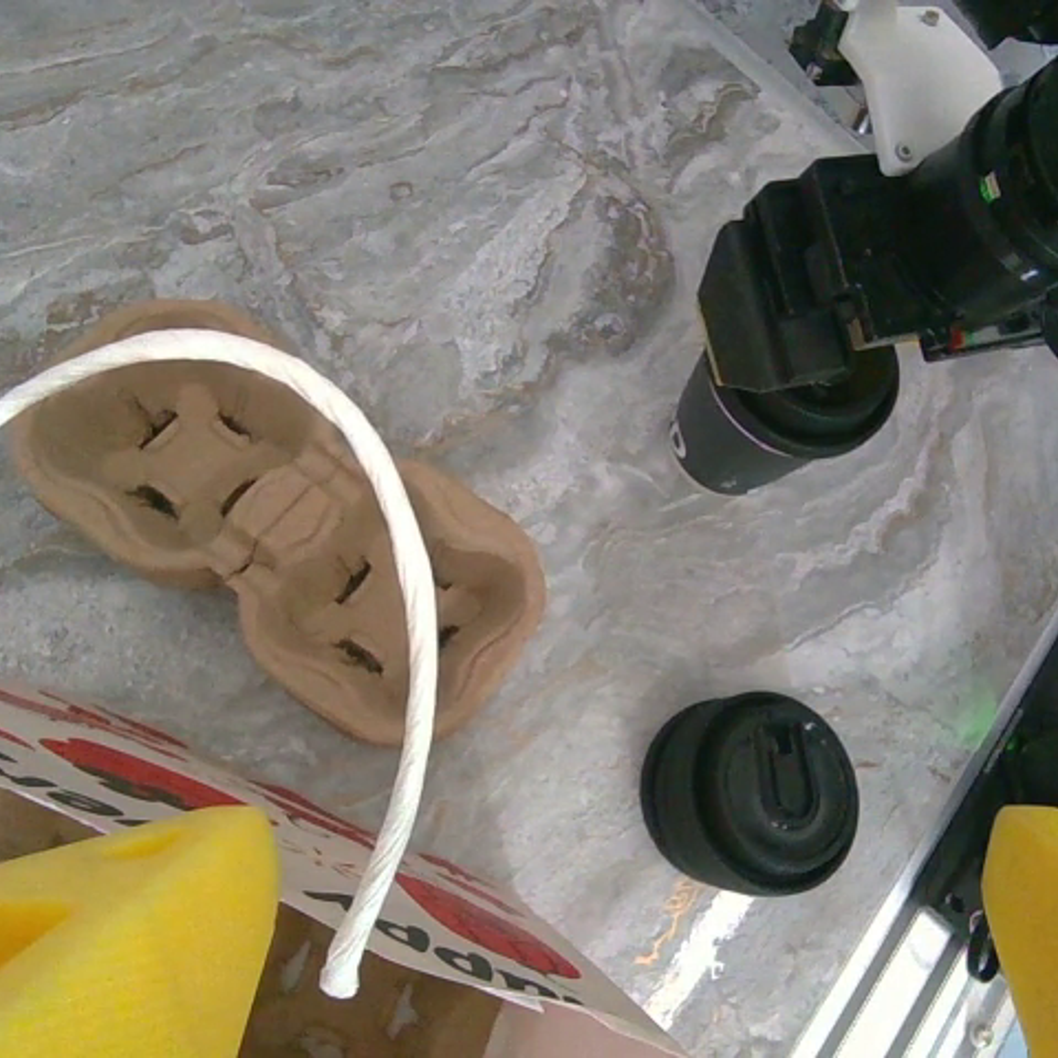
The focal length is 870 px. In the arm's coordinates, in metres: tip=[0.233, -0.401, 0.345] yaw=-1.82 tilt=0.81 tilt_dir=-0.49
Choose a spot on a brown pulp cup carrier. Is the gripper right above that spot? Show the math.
Brown pulp cup carrier: at (258, 530)
Spot straight below the gripper: (458, 833)
Offset right in the image ≈ -0.089 m
Offset up in the image ≈ 0.113 m
Image right, in the arm's axes = (cos(yaw), sin(yaw)) = (cos(-1.82), sin(-1.82)) = (-0.247, -0.969)
Image up, in the arm's axes = (-sin(yaw), cos(yaw)) = (0.969, -0.247)
Move = offset right × image right + offset up × image up = -0.089 × (-0.247, -0.969) + 0.113 × (0.969, -0.247) = (0.131, 0.058) m
Goal = tip + move = (0.233, -0.401) + (0.131, 0.058) = (0.364, -0.343) m
Length of the move = √(0.131² + 0.058²) = 0.143 m
Lined up (within 0.02 m)? 0.143 ≥ 0.02, so no
